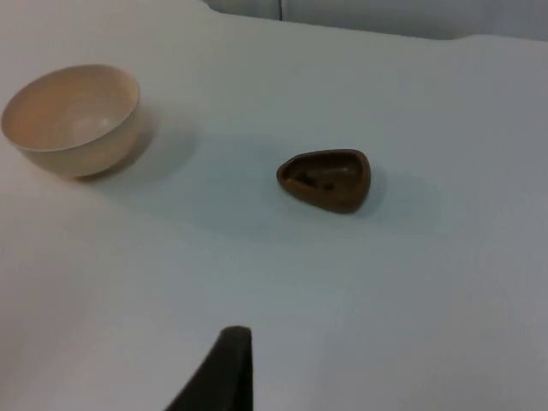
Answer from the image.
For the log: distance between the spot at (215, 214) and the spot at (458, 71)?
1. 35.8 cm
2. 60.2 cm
1.
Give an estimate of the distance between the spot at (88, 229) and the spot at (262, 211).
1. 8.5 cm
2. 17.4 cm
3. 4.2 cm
2.
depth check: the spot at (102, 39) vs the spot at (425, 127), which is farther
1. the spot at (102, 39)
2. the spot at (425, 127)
1.
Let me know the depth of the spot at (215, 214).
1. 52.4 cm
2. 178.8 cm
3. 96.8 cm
1.
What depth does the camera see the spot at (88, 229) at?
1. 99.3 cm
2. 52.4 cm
2.
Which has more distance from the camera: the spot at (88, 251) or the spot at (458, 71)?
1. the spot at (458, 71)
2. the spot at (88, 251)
1.
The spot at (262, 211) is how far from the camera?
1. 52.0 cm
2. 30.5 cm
1.
